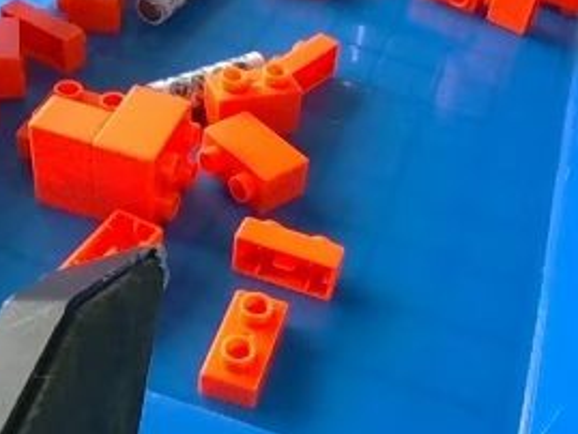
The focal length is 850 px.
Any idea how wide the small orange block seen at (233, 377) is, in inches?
0.6 inches

